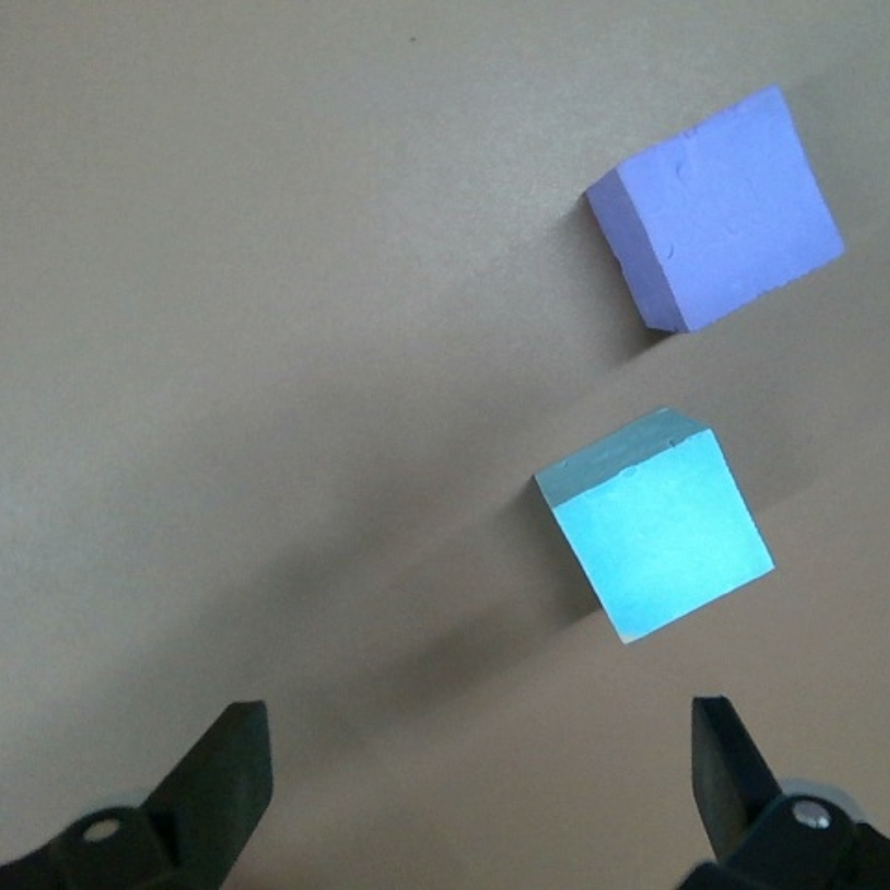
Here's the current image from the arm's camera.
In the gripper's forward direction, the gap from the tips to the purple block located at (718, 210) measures 83 millimetres.
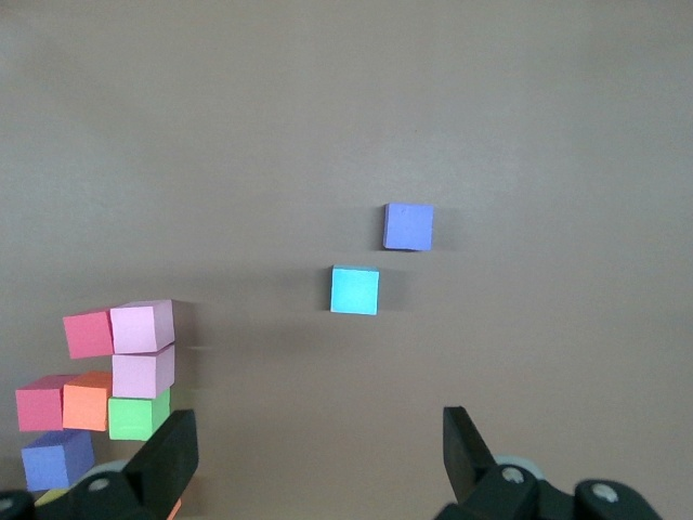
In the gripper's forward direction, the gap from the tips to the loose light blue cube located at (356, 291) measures 392 millimetres.
